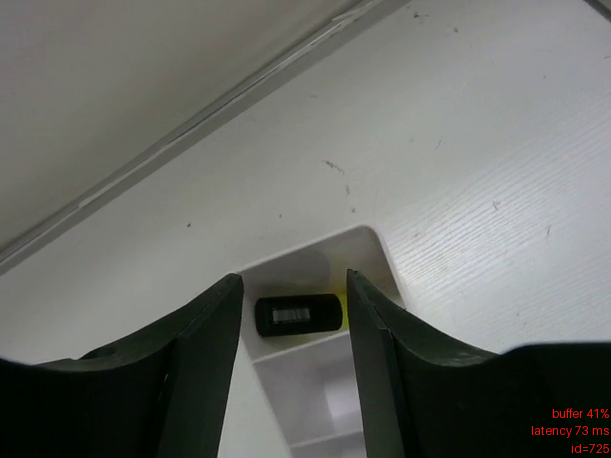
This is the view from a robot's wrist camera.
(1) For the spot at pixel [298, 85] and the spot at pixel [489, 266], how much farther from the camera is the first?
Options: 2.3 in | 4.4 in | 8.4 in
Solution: 4.4 in
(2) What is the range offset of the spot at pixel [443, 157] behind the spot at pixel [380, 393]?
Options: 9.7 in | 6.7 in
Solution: 9.7 in
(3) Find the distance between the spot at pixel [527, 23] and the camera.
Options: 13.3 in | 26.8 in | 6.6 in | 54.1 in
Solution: 13.3 in
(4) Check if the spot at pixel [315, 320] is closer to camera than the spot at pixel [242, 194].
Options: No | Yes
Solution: Yes
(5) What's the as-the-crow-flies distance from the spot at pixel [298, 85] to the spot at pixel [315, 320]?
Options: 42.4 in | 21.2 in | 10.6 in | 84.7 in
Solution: 10.6 in
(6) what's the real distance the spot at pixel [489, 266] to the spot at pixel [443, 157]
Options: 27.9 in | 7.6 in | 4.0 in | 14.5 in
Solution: 4.0 in
